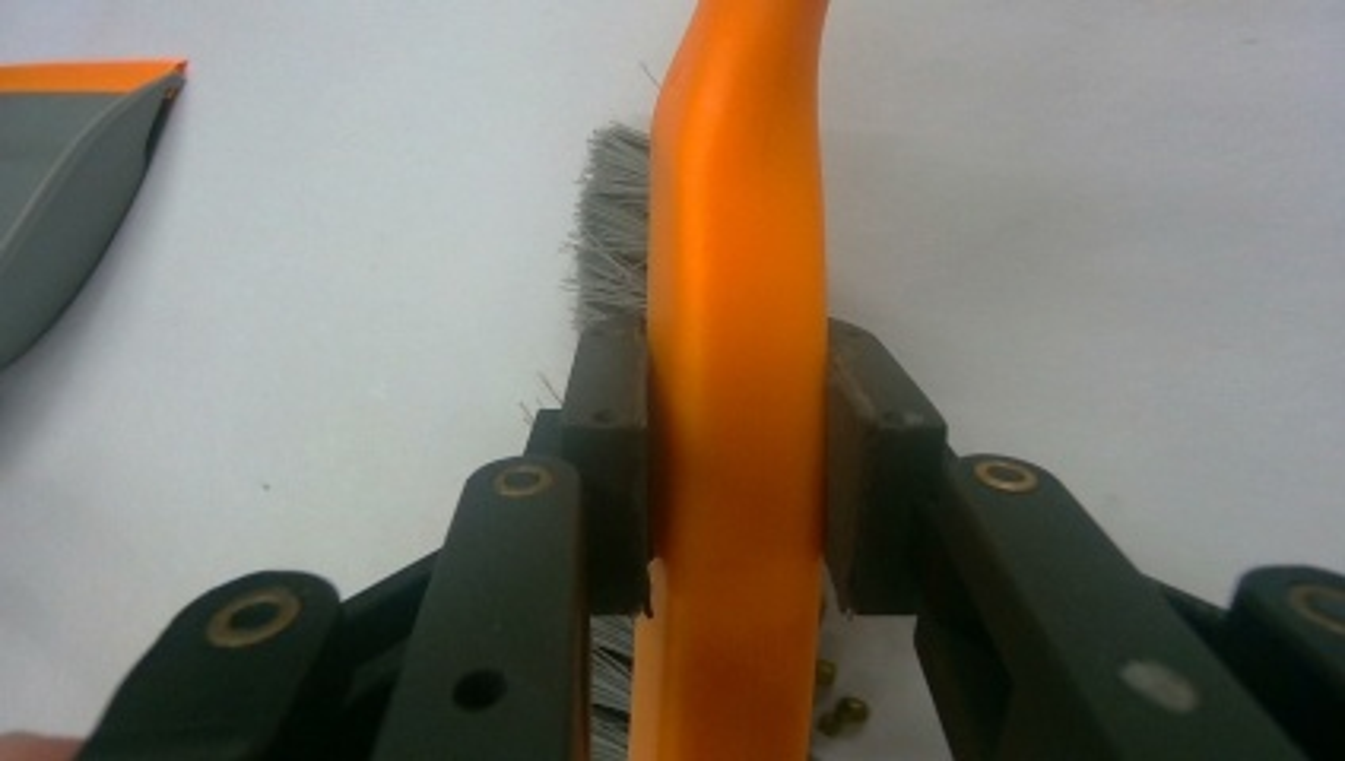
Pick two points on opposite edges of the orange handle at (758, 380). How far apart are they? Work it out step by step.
Physical size ≈ 2.1 cm
Opposite edges: (654, 377), (822, 383)
Apparent size = √((822 - 654)² + (383 - 377)²) = 168 px
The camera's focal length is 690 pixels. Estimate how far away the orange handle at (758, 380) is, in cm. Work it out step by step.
Distance = focal length × physical size / apparent size = 690 × 2.1 / 168 = 8.6 cm
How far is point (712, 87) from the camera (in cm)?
7.8
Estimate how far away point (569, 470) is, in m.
0.073
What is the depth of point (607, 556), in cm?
7.6
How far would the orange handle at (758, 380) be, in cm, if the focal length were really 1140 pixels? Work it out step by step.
Distance = focal length × physical size / apparent size = 1140 × 2.1 / 168 = 14.2 cm
